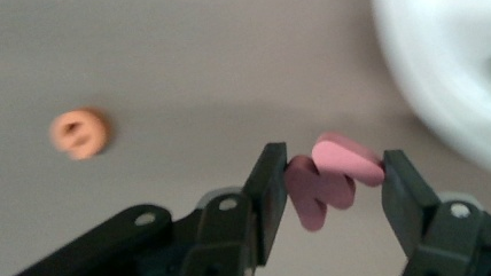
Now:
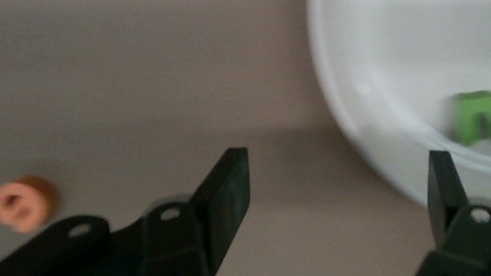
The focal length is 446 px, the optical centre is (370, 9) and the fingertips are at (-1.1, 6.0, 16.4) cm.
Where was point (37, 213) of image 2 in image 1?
[95, 142]
